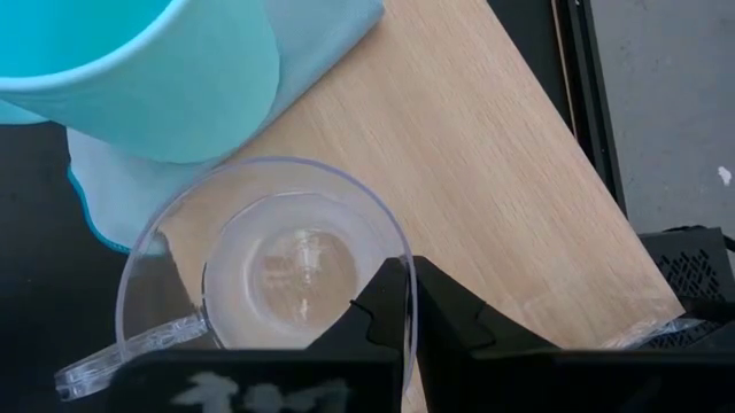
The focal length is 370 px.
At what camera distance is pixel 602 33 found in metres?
1.282

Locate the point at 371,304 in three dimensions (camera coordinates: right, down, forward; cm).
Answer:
(0.0, 1.9, 7.3)

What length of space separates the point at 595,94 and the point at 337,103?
0.262m

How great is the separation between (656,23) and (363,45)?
1599mm

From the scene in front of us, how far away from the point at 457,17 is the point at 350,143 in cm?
8.1

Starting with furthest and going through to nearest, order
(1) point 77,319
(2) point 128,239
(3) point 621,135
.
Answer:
(3) point 621,135
(1) point 77,319
(2) point 128,239

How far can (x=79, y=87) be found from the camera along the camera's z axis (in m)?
0.082

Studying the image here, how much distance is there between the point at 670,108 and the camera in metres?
1.249

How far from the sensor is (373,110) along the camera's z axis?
0.173 m

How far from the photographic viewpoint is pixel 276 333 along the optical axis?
15.6 centimetres

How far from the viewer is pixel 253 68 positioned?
13.4cm

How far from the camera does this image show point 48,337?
228 mm

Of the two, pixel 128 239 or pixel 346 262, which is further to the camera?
pixel 128 239

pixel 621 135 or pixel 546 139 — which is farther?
pixel 621 135

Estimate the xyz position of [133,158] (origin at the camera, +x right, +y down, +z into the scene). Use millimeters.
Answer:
(-105, -22, 164)

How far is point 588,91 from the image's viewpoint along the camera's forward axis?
1.044 feet

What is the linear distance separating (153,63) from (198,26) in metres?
0.015

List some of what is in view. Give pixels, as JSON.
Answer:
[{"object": "clear see-through glass mug", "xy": [268, 271]}]
